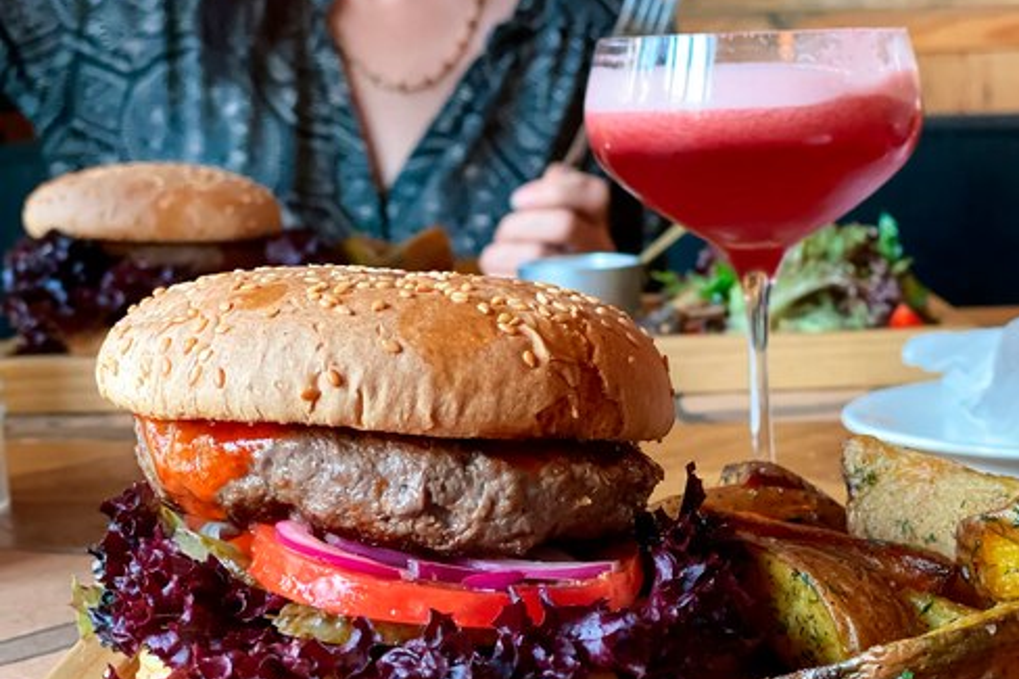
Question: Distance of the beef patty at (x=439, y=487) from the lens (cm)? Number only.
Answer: 51.7

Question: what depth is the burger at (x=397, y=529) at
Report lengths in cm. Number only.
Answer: 52.0

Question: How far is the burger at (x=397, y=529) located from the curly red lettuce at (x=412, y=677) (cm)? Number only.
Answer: 4.4

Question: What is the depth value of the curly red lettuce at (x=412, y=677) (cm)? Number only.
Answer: 48.5

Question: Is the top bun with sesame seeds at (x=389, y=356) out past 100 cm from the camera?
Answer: no

